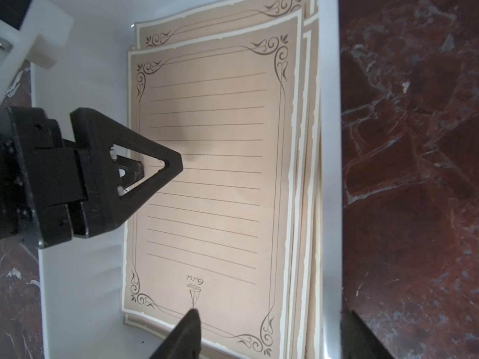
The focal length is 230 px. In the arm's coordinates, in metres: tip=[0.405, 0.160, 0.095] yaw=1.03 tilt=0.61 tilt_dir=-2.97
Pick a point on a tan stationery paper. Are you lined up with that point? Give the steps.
Tan stationery paper: pixel (211, 256)
Spot straight below the gripper: (314, 262)
Error right in the picture ~ -0.094 m
Error up in the picture ~ -0.009 m (measured parallel to the ground, though from here the point appears above the landing spot)
Picture right, in the arm's axes = (cos(yaw), sin(yaw)) = (cos(1.03), sin(1.03)) = (0.515, 0.857)
Picture up, in the arm's axes = (-sin(yaw), cos(yaw)) = (-0.857, 0.515)
Move = error right * picture right + error up * picture up = -0.094 * (0.515, 0.857) + (-0.009) * (-0.857, 0.515) = (-0.041, -0.085) m
Target = tip + move = (0.405, 0.160) + (-0.041, -0.085) = (0.364, 0.075) m
Length of the move = sqrt((-0.041)**2 + (-0.085)**2) = 0.094 m
Lined up (within 0.02 m)? 0.094 >= 0.02, so no
